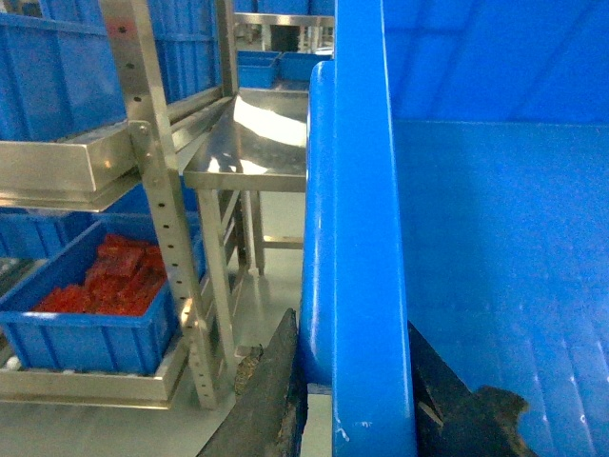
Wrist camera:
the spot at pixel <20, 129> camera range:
55 cm
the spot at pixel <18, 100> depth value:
54 cm
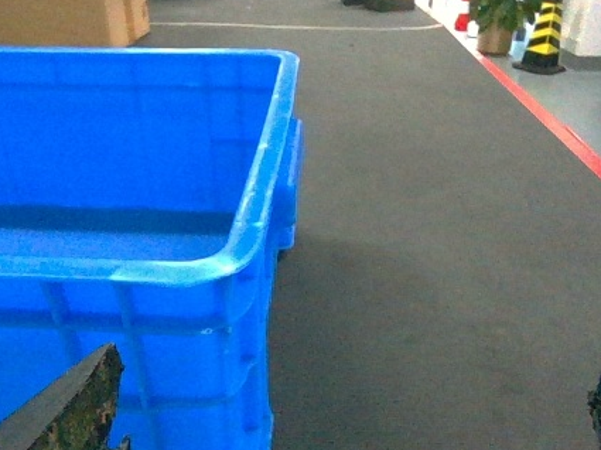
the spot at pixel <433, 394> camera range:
38 cm
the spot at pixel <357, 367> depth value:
40 cm
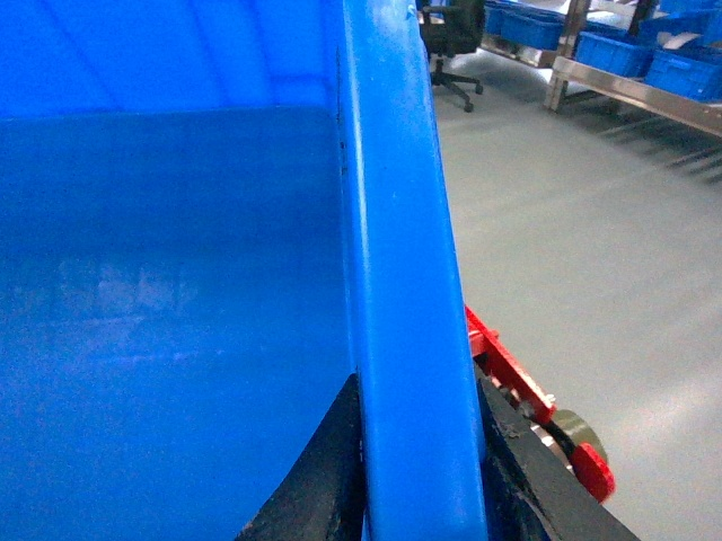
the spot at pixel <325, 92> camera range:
26 cm
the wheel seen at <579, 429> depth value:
44 cm
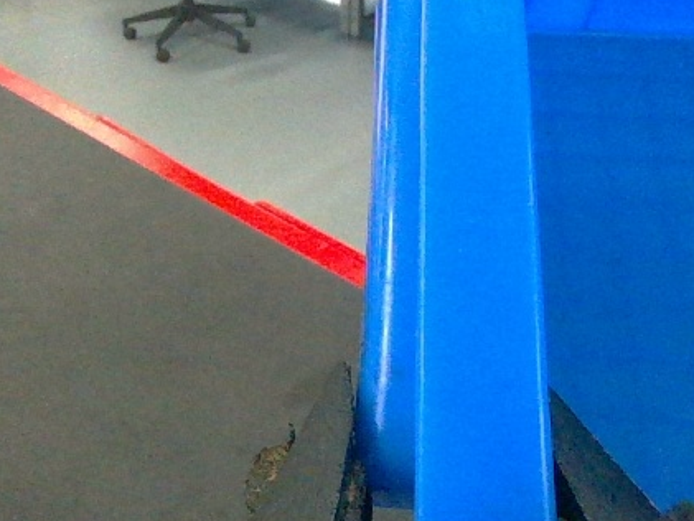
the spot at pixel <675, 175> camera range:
26 cm
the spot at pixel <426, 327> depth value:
8 cm
